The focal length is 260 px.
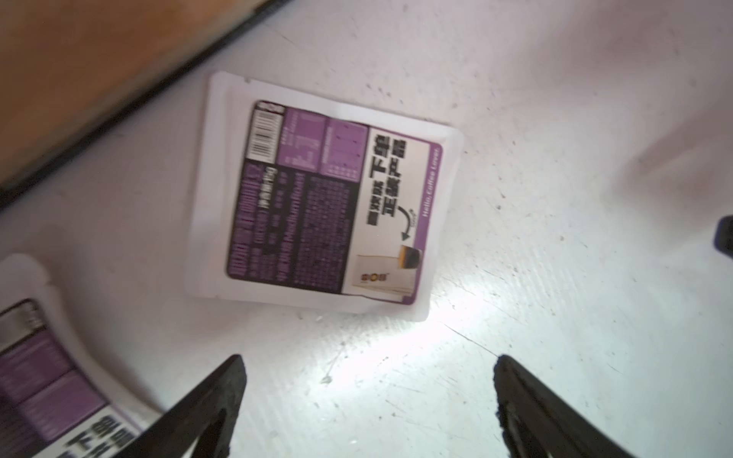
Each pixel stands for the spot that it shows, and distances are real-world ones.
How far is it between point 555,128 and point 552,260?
71 millimetres

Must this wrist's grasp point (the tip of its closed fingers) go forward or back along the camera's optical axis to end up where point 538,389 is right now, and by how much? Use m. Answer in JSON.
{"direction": "back", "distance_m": 0.020}

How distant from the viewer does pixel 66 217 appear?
0.119 metres

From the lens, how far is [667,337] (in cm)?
16.3

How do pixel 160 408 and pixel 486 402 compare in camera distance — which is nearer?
pixel 160 408

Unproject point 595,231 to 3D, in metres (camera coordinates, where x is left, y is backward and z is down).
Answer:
(-0.136, -0.152, 0.003)

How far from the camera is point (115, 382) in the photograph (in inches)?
4.66

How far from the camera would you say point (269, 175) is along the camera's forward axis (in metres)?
0.128

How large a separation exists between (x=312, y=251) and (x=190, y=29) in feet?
0.342

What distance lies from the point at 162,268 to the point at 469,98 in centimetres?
17.7

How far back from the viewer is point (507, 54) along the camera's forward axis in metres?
0.140

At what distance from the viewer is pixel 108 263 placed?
0.122 metres

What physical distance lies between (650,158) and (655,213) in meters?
0.032

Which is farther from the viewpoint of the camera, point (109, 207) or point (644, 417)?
point (644, 417)

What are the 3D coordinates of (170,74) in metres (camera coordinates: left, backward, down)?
(0.090, -0.117, -0.064)

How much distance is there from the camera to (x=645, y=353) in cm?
16.2

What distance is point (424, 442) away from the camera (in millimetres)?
147

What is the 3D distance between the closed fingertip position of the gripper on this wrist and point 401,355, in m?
0.053

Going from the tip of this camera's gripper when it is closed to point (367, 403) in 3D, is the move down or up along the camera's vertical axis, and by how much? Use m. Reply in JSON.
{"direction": "down", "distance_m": 0.041}

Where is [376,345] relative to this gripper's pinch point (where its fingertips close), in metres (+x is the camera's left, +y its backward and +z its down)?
(-0.005, -0.045, 0.011)

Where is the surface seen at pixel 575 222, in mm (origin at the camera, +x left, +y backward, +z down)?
(-122, -150, -2)

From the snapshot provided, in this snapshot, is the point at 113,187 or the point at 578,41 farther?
the point at 578,41

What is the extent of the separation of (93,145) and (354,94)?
125 millimetres

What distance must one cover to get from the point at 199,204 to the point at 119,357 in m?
0.080

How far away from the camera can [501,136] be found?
0.142m
